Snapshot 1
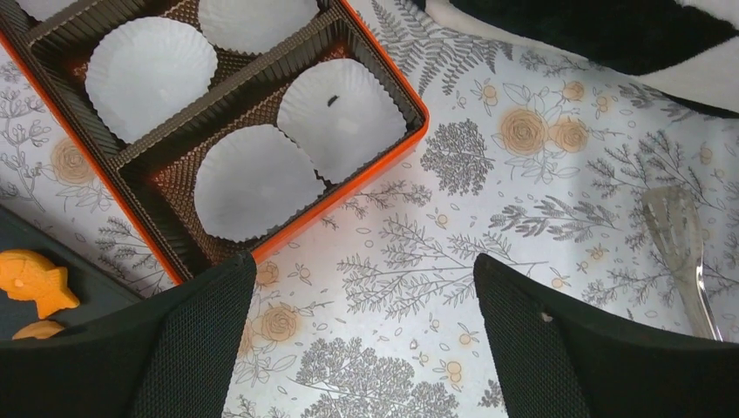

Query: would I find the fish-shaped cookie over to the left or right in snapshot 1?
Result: left
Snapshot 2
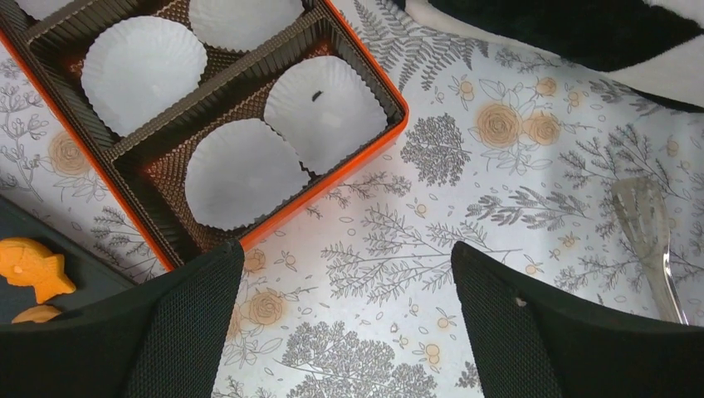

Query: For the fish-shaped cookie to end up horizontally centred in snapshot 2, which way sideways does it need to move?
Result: right
